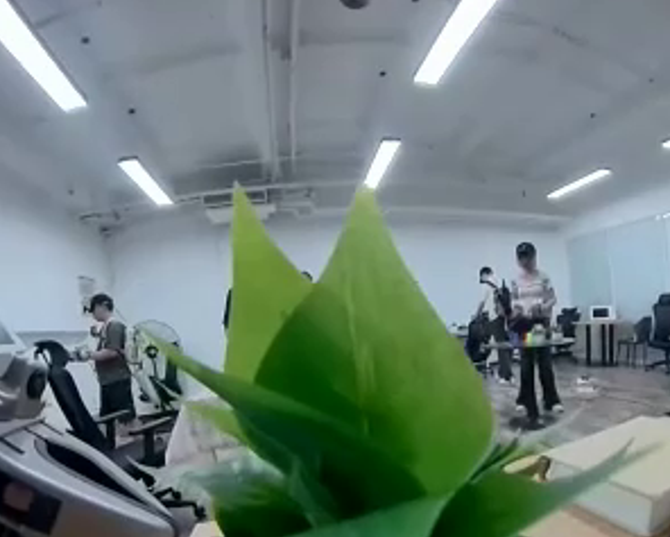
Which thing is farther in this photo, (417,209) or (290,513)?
(417,209)

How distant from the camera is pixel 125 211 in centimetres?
536.4

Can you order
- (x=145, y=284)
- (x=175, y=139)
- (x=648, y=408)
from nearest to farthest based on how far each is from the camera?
(x=648, y=408) < (x=175, y=139) < (x=145, y=284)

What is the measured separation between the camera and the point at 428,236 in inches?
235.05

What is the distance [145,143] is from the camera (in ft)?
13.676

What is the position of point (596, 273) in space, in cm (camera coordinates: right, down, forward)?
(451.4, -20.8, 504.7)

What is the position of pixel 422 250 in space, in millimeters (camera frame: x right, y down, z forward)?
(1482, -350, 5909)

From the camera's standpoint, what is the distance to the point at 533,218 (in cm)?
607.3

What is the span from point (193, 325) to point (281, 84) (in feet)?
11.877

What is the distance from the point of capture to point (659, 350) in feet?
12.046

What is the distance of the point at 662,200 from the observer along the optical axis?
3.951 meters

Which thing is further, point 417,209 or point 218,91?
point 417,209

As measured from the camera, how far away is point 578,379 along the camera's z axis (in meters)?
3.572

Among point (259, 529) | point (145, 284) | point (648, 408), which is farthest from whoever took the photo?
point (145, 284)

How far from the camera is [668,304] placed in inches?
139.48

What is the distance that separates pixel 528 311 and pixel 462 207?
329.4 centimetres

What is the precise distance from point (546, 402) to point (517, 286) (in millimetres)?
1189

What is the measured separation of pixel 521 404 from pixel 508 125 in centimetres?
396.5

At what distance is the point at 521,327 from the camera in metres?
2.852

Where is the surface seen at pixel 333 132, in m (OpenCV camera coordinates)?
(-0.048, -1.864, 4.864)

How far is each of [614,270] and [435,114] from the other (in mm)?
3823

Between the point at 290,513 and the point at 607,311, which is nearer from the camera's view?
the point at 290,513

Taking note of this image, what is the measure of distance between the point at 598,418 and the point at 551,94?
13.023 ft
